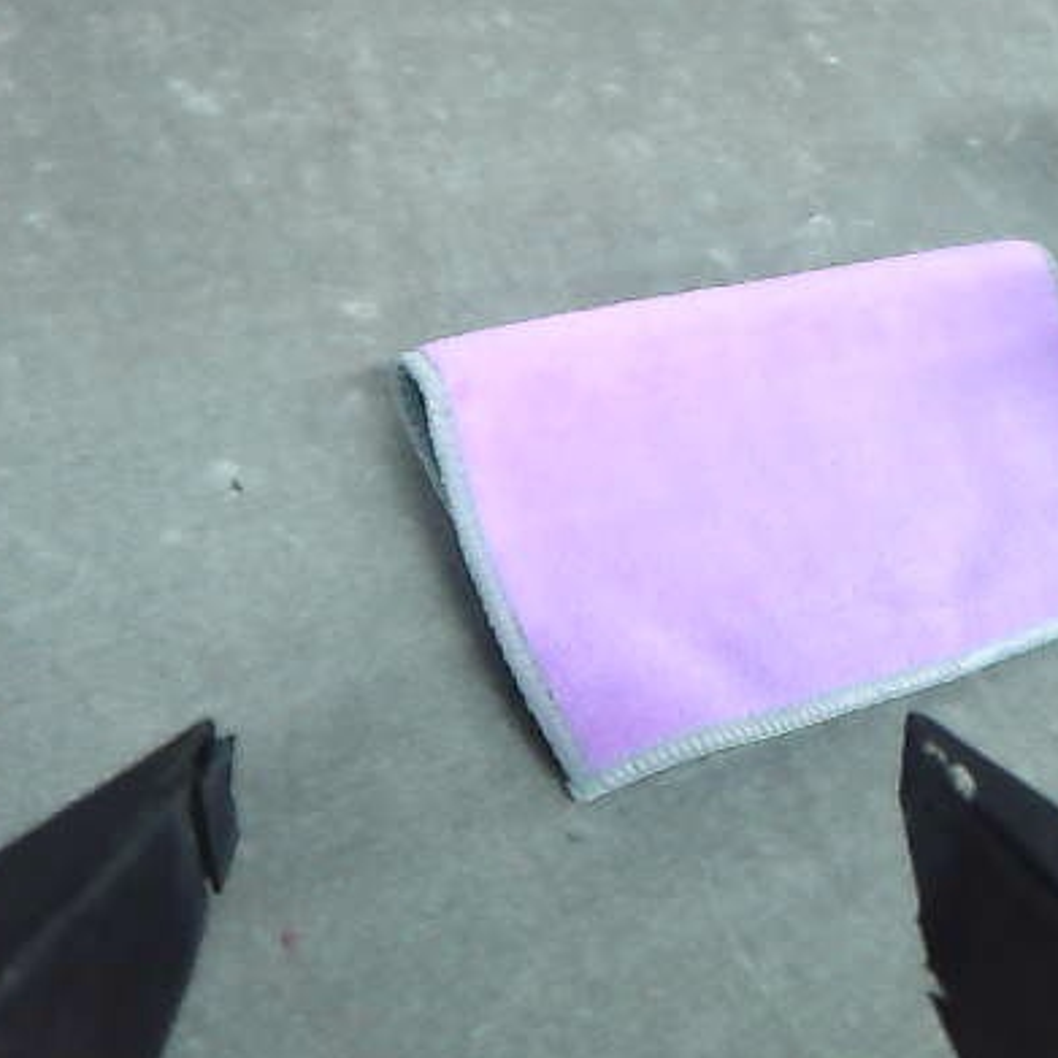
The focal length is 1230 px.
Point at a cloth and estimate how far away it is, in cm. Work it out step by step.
Location: (759, 507)
Edge pixels: (728, 287), (865, 701)
Apparent size = sqrt((865 - 728)**2 + (701 - 287)**2) = 436 px
Real size ~ 13.2 cm
Distance from the camera = focal length * real size / apparent size = 1230 * 13.2 / 436 = 37.2 cm
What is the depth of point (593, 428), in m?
0.342
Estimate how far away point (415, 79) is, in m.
0.417
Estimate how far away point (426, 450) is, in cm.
34.0
